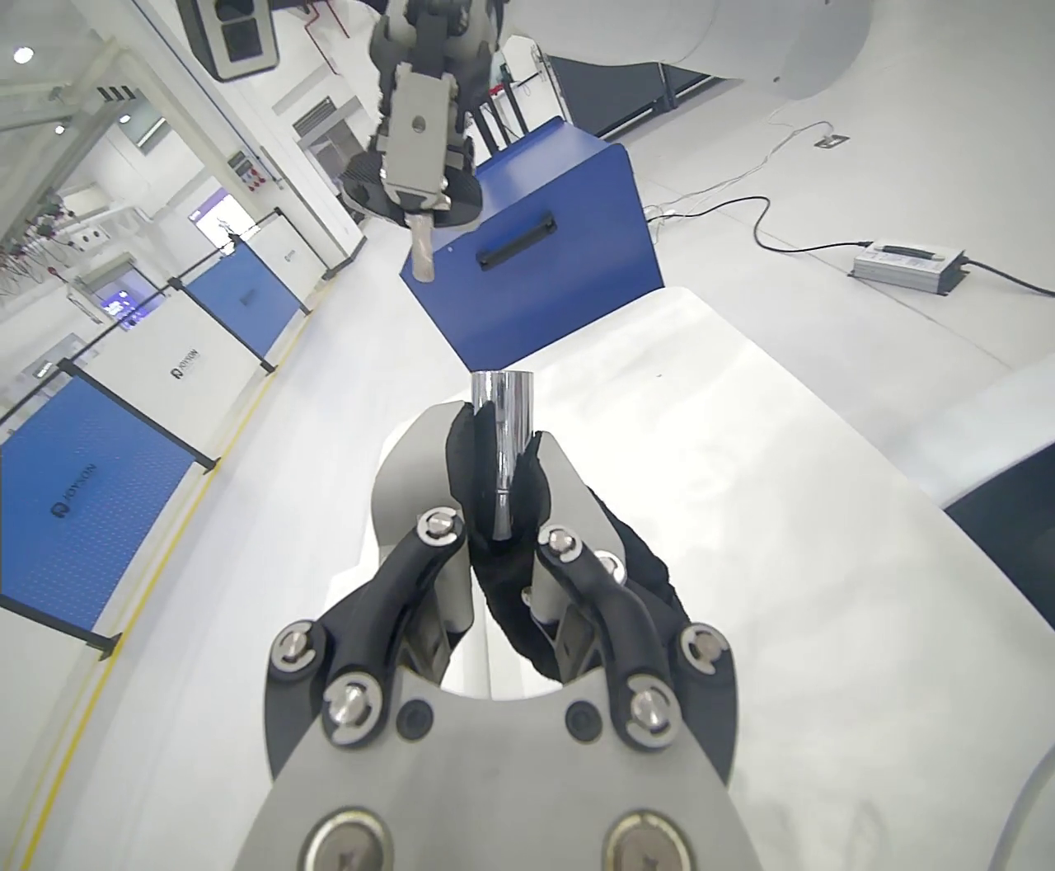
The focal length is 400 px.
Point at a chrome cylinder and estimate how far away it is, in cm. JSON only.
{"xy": [505, 438], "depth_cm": 11.4}
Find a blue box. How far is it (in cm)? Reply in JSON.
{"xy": [543, 249], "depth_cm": 64.7}
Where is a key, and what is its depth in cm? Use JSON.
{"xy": [423, 249], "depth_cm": 15.5}
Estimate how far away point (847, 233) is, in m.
1.404
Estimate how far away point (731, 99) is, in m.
2.878
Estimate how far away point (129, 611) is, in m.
2.200
